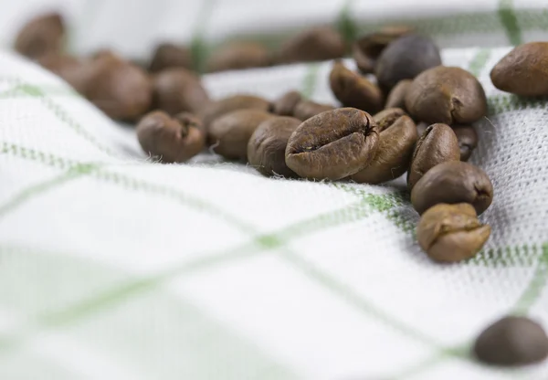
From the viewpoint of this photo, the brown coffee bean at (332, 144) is 12 cm away.
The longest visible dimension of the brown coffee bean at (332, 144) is 1 cm.
